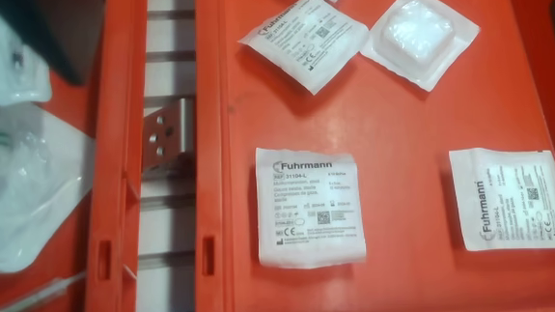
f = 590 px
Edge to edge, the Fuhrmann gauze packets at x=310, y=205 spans 6.9 centimetres.
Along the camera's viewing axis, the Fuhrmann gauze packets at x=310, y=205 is 39.7 centimetres out.
